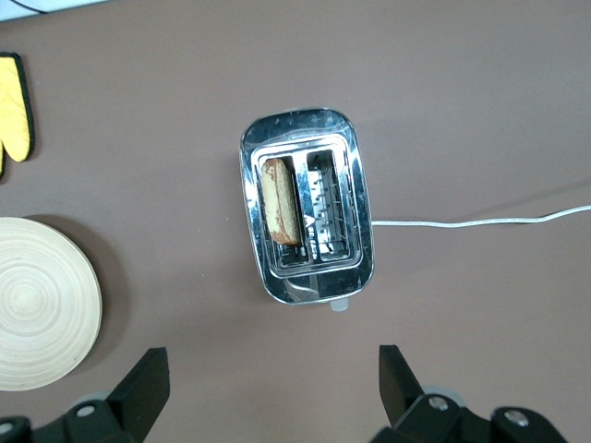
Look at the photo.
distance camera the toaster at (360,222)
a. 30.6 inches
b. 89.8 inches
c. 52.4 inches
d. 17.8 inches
d
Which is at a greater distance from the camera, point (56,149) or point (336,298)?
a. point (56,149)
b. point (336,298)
a
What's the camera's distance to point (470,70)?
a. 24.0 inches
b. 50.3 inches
a
